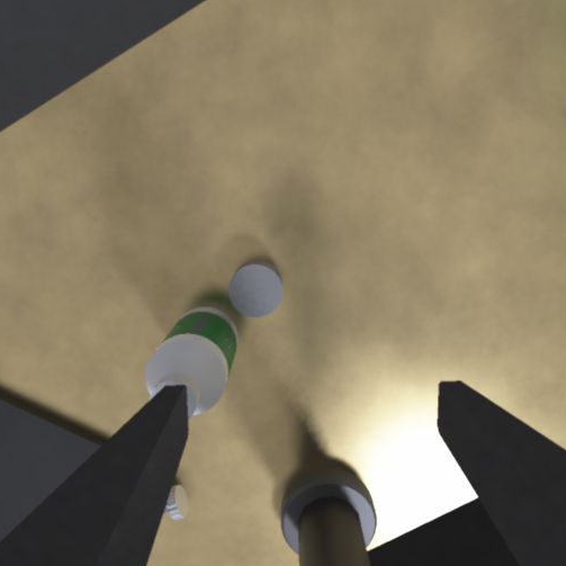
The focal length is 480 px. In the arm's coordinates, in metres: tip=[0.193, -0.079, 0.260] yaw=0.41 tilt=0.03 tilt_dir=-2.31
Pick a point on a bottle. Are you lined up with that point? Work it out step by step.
Bottle: at (195, 358)
Spot straight below the gripper: (295, 254)
Offset right in the image ~ -0.071 m
Offset up in the image ~ -0.056 m
Image right, in the arm's axes = (cos(yaw), sin(yaw)) = (cos(0.41), sin(0.41)) = (0.917, 0.399)
Image up, in the arm's axes = (-sin(yaw), cos(yaw)) = (-0.399, 0.917)
Move = offset right * image right + offset up * image up = -0.071 * (0.917, 0.399) + (-0.056) * (-0.399, 0.917) = (-0.043, -0.080) m
Target = tip + move = (0.193, -0.079) + (-0.043, -0.080) = (0.150, -0.159) m
Distance to move = sqrt((-0.043)**2 + (-0.080)**2) = 0.091 m
Lined up (within 0.02 m)? 0.091 >= 0.02, so no
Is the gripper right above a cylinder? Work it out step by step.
Cylinder: at (255, 288)
Spot straight below the gripper: (295, 254)
Offset right in the image ~ -0.034 m
Offset up in the image ~ -0.026 m
Image right, in the arm's axes = (cos(yaw), sin(yaw)) = (cos(0.41), sin(0.41)) = (0.917, 0.399)
Image up, in the arm's axes = (-sin(yaw), cos(yaw)) = (-0.399, 0.917)
Move = offset right * image right + offset up * image up = -0.034 * (0.917, 0.399) + (-0.026) * (-0.399, 0.917) = (-0.021, -0.037) m
Target = tip + move = (0.193, -0.079) + (-0.021, -0.037) = (0.172, -0.116) m
Distance to move = sqrt((-0.021)**2 + (-0.037)**2) = 0.043 m
Lined up (within 0.02 m)? 0.043 >= 0.02, so no
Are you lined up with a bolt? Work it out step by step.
Bolt: at (177, 503)
Spot straight below the gripper: (295, 254)
Offset right in the image ~ -0.110 m
Offset up in the image ~ -0.224 m
Image right, in the arm's axes = (cos(yaw), sin(yaw)) = (cos(0.41), sin(0.41)) = (0.917, 0.399)
Image up, in the arm's axes = (-sin(yaw), cos(yaw)) = (-0.399, 0.917)
Move = offset right * image right + offset up * image up = -0.110 * (0.917, 0.399) + (-0.224) * (-0.399, 0.917) = (-0.011, -0.249) m
Target = tip + move = (0.193, -0.079) + (-0.011, -0.249) = (0.182, -0.328) m
Distance to move = sqrt((-0.011)**2 + (-0.249)**2) = 0.249 m
Lined up (within 0.02 m)? 0.249 >= 0.02, so no
